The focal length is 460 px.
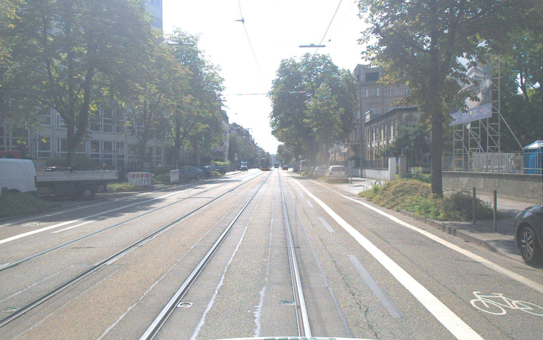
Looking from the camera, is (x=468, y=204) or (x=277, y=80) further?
(x=277, y=80)

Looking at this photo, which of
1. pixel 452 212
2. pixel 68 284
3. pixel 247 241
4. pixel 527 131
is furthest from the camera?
pixel 527 131

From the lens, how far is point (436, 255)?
8151 millimetres

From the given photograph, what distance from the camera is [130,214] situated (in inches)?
581

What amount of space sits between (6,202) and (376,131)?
59.4 m

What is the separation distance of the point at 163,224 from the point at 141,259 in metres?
4.58

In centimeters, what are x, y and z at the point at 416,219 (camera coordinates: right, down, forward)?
(424, 150, 1377)

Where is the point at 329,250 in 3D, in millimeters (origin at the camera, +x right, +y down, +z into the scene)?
(994, 1456, 8440)

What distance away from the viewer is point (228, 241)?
31.6ft

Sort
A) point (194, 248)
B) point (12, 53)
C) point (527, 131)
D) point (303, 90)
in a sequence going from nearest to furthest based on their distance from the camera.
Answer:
point (194, 248) < point (12, 53) < point (527, 131) < point (303, 90)

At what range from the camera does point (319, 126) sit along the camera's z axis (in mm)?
48734

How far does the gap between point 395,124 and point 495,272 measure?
4645 cm

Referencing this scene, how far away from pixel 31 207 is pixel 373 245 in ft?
40.2

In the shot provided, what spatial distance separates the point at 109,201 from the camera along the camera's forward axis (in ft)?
68.1

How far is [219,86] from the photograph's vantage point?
52.8 meters

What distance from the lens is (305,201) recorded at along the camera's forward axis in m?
19.0

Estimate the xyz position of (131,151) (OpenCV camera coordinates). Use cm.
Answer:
(-1989, -208, 6307)

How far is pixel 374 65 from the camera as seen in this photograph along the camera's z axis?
1605 cm

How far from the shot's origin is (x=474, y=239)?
9981mm

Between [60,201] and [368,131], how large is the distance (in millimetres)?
61833

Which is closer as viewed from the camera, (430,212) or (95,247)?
(95,247)

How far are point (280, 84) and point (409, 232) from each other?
2073 inches

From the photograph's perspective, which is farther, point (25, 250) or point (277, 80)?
point (277, 80)
